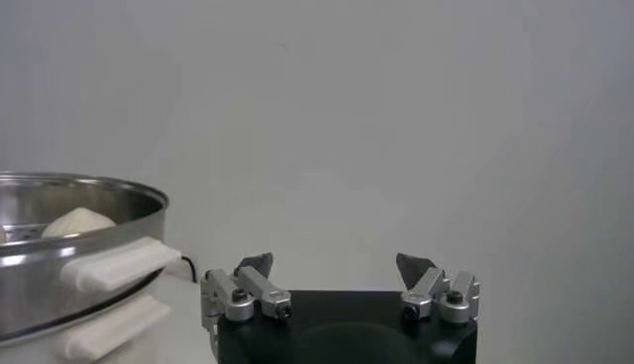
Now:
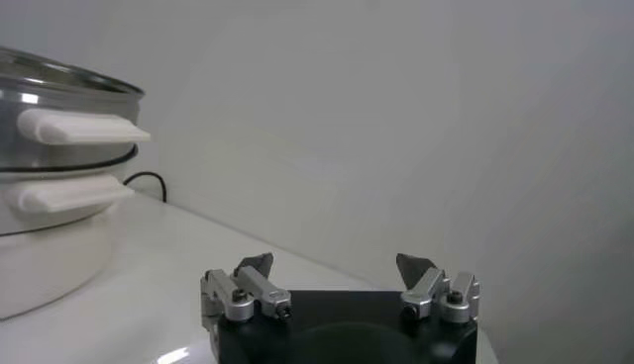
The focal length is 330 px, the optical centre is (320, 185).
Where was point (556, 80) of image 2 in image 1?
[571, 115]
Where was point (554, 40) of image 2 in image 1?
[561, 77]
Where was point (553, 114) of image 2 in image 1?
[575, 149]
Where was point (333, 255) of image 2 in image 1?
hidden
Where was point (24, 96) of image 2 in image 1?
[63, 251]
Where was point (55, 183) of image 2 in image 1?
[97, 322]
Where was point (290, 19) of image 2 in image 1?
[294, 92]
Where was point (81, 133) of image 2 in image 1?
[118, 276]
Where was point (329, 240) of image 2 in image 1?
hidden
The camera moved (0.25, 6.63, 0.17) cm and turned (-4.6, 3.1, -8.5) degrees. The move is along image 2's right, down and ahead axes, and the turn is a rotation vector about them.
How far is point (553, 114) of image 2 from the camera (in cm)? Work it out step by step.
Match in image 1: (575, 149)
Lens distortion: small
Corrected for the turn = (575, 149) rotated by (4.6, -3.1, 8.5) degrees = (554, 160)
Parallax in y = 160 − 114 = 46 px
Pixels from centre = 160 − 185 = -25 px
Depth = (focal length × move down − pixels from centre × move ahead) ÷ parallax = (330 × 6.63 − (-25) × 0.17) ÷ 46 = (2187.9 − (-4.25)) ÷ 46 = 2192.15 ÷ 46 = 47.7 cm
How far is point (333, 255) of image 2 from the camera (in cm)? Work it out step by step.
Match in image 1: hidden, so can't triangulate
Depth by eye ≈ 58.9 cm
